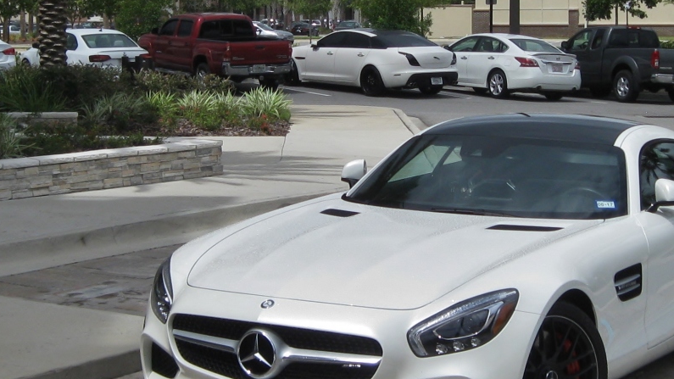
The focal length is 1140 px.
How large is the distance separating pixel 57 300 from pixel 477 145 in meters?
3.30

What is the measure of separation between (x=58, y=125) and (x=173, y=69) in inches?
519

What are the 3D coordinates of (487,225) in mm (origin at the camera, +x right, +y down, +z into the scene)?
(737, 174, 5559)

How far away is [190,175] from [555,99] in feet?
52.4

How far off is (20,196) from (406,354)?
301 inches

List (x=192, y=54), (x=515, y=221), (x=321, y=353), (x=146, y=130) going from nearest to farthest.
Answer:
(x=321, y=353) → (x=515, y=221) → (x=146, y=130) → (x=192, y=54)

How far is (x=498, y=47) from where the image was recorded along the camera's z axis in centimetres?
2724

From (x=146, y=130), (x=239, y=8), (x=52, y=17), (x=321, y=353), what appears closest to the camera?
(x=321, y=353)

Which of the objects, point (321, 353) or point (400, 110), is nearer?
point (321, 353)

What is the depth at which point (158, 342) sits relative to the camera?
5193 millimetres

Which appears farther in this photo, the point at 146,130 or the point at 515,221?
the point at 146,130

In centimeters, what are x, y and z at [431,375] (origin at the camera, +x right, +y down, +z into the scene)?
(38, 74, 455)

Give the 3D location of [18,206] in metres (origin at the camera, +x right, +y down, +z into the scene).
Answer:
(-2.98, 0.16, 10.95)

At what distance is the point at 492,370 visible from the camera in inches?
180

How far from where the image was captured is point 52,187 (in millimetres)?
11734

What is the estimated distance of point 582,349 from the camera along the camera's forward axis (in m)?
4.98

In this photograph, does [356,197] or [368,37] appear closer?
[356,197]

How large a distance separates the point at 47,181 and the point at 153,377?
6.81 m

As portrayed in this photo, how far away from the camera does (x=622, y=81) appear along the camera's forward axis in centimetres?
2666

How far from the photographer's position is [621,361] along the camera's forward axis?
5.35 meters

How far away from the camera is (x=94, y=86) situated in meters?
16.4

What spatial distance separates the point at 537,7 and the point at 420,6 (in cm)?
3910

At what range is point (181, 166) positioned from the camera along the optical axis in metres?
13.1
